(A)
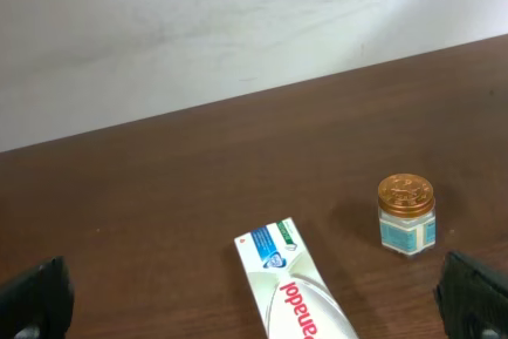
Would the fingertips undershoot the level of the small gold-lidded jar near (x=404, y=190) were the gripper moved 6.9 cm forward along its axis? Yes.
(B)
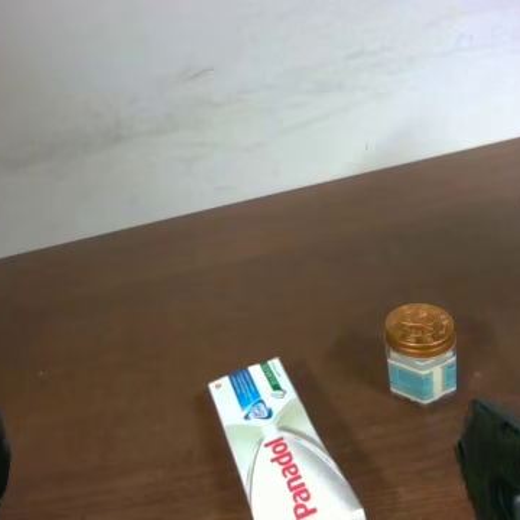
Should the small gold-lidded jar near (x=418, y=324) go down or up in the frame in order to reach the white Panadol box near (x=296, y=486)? Down.
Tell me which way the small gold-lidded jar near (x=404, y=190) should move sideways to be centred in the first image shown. Left.
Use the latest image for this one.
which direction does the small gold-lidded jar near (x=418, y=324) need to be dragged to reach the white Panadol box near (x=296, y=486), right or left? Left.
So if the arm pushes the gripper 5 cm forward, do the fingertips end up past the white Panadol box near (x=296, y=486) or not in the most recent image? No.
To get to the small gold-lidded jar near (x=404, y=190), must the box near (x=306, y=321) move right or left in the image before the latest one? Right.
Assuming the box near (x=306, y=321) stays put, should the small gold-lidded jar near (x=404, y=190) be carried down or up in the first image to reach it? Down.
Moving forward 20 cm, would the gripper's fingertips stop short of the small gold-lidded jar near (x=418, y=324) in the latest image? No.
